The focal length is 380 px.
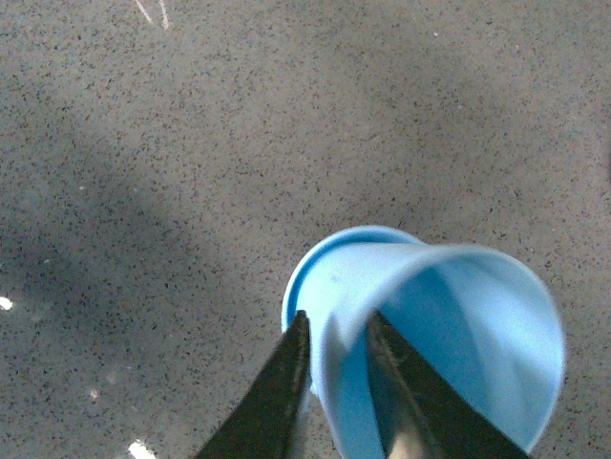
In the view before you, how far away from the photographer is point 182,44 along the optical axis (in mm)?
259

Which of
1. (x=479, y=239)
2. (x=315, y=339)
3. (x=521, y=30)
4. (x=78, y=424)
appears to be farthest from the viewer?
(x=521, y=30)

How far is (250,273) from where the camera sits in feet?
0.764

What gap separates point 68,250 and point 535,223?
298 mm

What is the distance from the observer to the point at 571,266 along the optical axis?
24.8cm

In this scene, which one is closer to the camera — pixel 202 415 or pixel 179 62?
pixel 202 415

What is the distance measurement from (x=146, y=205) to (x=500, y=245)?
228 millimetres

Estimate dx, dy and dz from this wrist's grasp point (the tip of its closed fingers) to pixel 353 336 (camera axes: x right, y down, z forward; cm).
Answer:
(0.5, 0.5, 0.0)

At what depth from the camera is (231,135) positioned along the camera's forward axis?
0.817 ft

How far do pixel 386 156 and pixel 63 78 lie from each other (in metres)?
0.220

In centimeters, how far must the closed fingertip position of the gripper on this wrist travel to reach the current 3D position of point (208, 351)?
14.6

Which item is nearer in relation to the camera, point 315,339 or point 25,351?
point 315,339

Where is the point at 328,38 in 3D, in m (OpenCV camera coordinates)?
(0.016, -0.139, 0.269)

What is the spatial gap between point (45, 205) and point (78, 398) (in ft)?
0.383

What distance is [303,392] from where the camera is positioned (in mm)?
74

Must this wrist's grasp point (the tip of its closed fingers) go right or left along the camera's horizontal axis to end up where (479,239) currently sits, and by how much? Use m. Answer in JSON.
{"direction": "right", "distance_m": 0.106}

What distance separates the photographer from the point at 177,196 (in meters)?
0.239

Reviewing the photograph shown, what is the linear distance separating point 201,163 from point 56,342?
0.136 metres

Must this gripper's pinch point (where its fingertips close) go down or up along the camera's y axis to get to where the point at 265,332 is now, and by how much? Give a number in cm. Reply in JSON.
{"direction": "down", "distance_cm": 3.6}

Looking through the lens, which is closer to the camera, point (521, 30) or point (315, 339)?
point (315, 339)

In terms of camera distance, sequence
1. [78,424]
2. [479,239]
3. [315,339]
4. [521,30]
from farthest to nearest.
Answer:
[521,30]
[479,239]
[78,424]
[315,339]

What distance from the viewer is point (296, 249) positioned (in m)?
0.238

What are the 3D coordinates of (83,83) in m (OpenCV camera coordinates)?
(-0.147, -0.099, 0.249)

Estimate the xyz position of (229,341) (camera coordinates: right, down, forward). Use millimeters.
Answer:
(-45, 64, 224)

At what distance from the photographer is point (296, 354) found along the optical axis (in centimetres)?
7.9

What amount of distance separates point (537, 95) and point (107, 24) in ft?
1.006

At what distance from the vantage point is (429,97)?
0.871 ft
